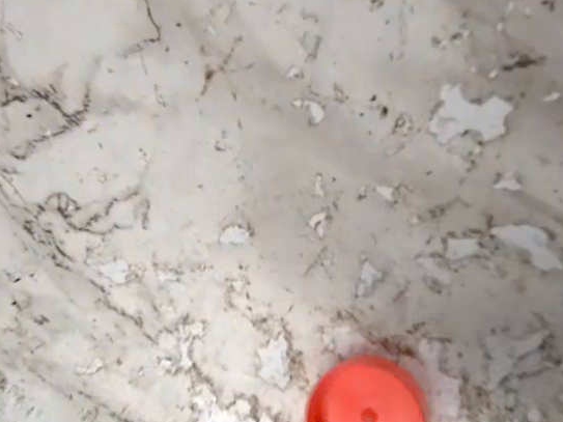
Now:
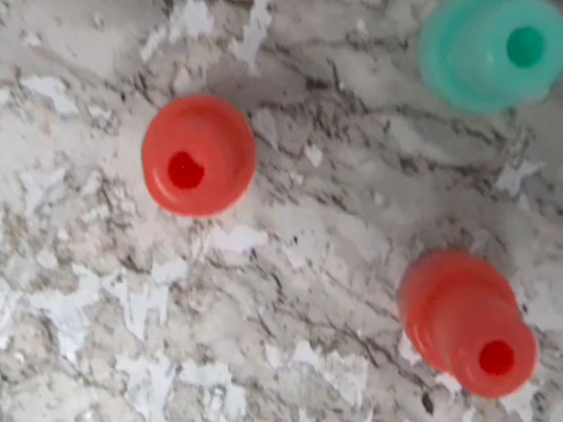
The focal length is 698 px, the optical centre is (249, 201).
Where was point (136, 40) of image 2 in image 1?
out of view
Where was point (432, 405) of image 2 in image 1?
out of view
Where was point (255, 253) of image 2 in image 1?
out of view
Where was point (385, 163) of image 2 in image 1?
out of view
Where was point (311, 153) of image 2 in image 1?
out of view
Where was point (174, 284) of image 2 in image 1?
out of view
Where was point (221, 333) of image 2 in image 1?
out of view
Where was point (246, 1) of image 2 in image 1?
out of view
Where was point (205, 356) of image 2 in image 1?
out of view
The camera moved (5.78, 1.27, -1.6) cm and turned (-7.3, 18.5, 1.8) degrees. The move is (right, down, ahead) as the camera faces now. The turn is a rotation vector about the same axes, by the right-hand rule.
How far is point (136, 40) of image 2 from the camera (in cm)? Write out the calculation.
In image 1: out of view, so can't triangulate
Estimated depth ~ 16.9 cm
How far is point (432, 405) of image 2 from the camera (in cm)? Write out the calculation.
In image 1: out of view, so can't triangulate
Estimated depth ~ 18.4 cm
